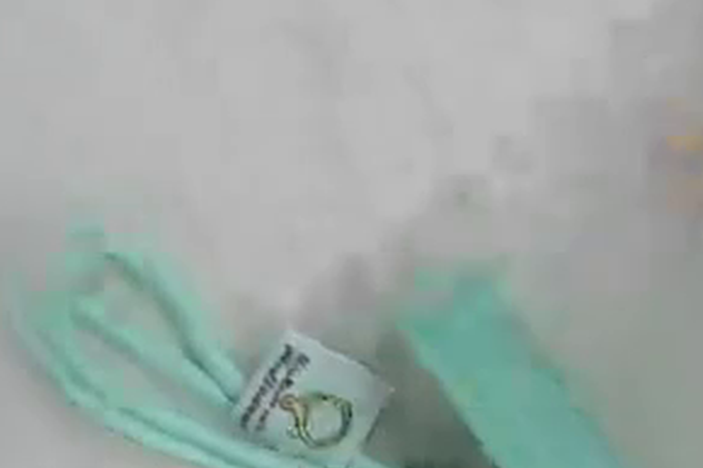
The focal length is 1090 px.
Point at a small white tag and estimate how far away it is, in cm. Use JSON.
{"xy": [313, 403], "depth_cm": 25.2}
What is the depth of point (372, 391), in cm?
25.2
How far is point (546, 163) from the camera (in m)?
0.24
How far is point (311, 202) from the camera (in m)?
0.24
